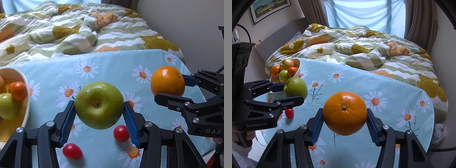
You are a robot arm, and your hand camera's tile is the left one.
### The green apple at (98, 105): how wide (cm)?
The width of the green apple at (98, 105) is 4.7 centimetres.

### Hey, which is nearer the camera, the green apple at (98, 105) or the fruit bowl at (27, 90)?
Of the fruit bowl at (27, 90) and the green apple at (98, 105), the one nearer the lens is the green apple.

